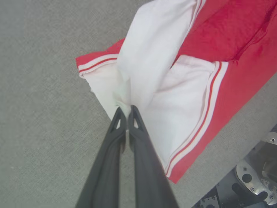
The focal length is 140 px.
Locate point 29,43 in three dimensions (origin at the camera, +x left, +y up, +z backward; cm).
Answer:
(17.2, 9.5, -21.0)

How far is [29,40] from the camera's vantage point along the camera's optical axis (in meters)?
0.210

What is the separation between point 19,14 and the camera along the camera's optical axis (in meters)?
0.215

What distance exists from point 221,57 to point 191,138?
12.5cm

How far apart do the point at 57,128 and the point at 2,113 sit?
97 mm

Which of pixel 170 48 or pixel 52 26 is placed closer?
pixel 170 48

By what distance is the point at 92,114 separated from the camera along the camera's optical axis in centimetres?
20.4

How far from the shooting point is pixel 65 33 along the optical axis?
206mm

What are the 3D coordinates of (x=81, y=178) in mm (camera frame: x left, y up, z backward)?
(83, -110, -206)

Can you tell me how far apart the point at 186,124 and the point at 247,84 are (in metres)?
0.109

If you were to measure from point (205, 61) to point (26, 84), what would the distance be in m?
0.268

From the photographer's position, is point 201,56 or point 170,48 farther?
point 201,56

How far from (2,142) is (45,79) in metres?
0.121

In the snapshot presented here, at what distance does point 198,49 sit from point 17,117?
0.292 meters

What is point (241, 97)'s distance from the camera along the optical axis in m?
0.205

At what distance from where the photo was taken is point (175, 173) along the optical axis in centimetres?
20.7

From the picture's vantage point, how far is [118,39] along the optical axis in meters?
0.202

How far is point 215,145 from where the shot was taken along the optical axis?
8.38 inches

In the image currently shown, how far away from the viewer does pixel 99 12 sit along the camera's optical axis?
20.5 cm

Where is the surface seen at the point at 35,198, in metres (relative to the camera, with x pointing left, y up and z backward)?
(0.157, -0.144, -0.207)
